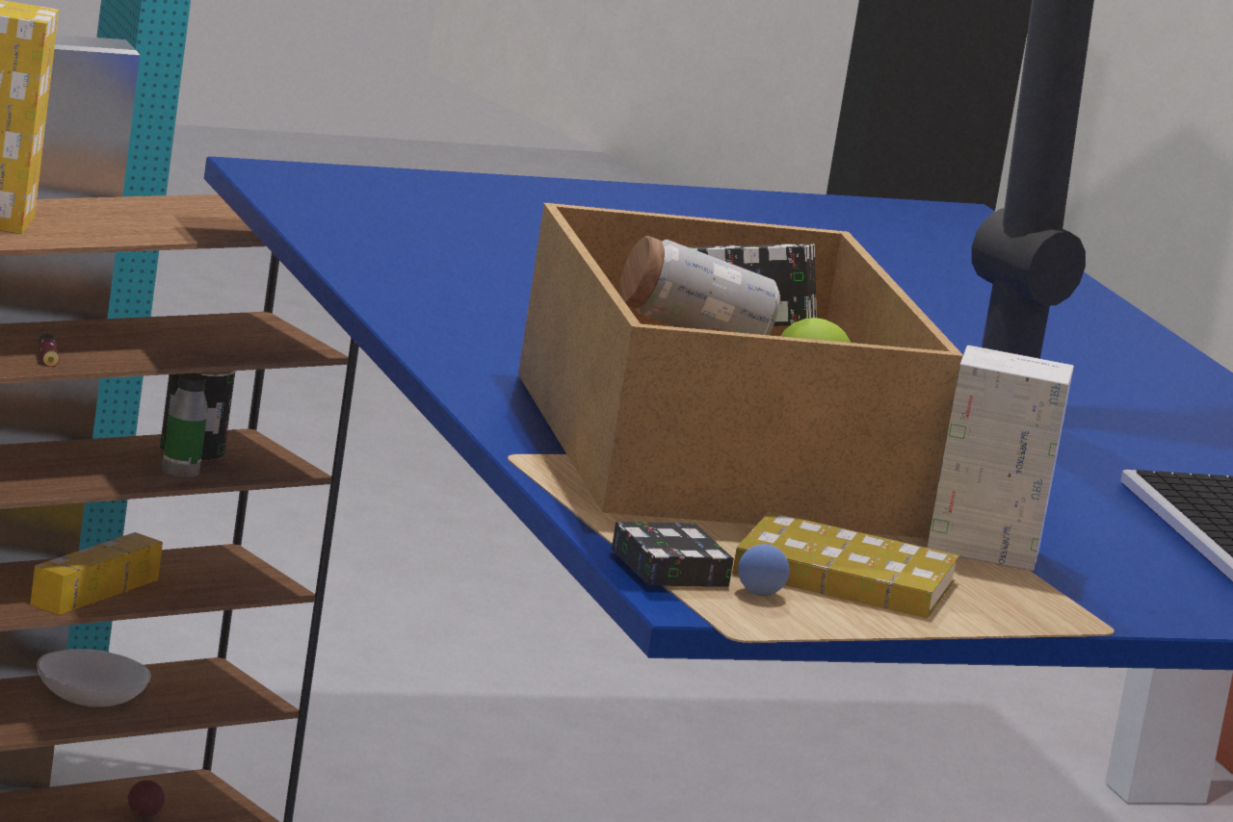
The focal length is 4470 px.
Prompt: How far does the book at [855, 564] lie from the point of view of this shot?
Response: 3.78 m

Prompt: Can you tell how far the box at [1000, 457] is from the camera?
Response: 3.89 m

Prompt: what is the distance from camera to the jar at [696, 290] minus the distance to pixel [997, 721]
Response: -1.92 m

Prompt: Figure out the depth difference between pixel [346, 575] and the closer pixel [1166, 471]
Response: 1.81 m

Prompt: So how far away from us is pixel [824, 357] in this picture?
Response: 3.88 m

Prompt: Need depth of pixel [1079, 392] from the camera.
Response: 4.51 m

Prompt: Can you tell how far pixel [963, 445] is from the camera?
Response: 3.89 m

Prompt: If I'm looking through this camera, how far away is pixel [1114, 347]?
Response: 4.70 m

